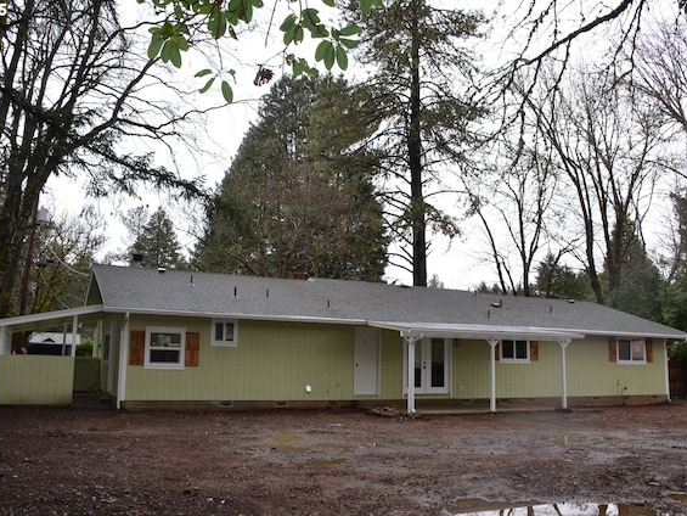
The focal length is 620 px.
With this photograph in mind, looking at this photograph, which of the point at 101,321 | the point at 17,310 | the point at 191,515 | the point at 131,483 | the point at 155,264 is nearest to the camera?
the point at 191,515

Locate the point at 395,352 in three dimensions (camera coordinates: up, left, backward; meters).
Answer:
(-2.49, -1.38, -16.38)

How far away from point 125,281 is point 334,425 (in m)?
6.40

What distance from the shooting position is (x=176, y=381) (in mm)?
13935

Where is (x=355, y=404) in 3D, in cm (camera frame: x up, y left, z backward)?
(-374, -31, -1581)

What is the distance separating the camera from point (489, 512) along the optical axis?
19.1 ft

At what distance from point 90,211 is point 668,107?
16.4 meters

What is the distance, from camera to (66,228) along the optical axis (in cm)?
2674

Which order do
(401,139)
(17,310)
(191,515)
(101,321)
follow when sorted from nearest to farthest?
(191,515) → (101,321) → (401,139) → (17,310)

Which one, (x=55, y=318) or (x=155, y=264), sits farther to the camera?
(x=155, y=264)

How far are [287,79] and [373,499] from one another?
33624 mm

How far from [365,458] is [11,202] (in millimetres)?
10029

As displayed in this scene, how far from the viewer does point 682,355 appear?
22.0m

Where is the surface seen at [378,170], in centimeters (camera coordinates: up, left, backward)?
(350, -142, -2491)

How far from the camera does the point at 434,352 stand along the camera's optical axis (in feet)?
55.5

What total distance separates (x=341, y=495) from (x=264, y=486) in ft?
2.83

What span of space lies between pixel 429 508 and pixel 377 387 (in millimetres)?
10205

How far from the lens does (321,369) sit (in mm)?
15419

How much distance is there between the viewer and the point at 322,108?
23637mm

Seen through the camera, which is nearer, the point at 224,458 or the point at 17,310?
the point at 224,458

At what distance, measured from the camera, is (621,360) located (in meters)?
19.0

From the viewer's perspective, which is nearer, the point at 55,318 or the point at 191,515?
the point at 191,515

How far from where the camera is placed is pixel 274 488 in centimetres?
645
